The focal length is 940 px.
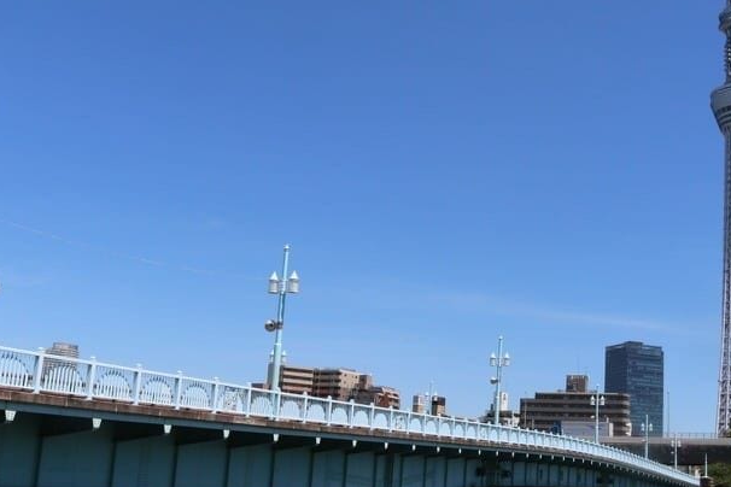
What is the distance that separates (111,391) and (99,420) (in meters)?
1.52

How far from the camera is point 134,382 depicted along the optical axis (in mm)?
30001

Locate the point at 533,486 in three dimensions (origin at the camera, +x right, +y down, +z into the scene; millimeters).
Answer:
(11419, 16491, 63321)

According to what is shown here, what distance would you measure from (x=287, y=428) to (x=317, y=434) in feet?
7.37

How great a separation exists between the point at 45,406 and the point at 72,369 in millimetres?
1995

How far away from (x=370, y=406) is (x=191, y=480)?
36.4ft

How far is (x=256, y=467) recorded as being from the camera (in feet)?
124

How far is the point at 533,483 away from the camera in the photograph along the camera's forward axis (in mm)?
63039

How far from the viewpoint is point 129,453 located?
31.8 m

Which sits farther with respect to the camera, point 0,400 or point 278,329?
point 278,329

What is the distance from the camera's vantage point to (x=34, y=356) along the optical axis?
2652cm

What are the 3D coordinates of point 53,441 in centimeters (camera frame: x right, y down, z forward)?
(-935, 597, 2892)

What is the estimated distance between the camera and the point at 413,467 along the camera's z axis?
1917 inches

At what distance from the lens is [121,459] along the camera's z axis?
1239 inches

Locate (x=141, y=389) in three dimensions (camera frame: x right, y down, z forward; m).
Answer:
(-7.11, 4.68, 30.50)

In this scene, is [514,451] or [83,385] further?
[514,451]

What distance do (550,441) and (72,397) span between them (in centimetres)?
4607

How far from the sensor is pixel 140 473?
106 ft

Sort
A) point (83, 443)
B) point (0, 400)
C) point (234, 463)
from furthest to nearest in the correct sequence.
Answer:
point (234, 463) → point (83, 443) → point (0, 400)

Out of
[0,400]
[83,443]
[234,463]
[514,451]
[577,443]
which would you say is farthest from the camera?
[577,443]

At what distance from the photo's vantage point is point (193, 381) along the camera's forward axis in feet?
109

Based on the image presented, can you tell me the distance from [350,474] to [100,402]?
18.2m
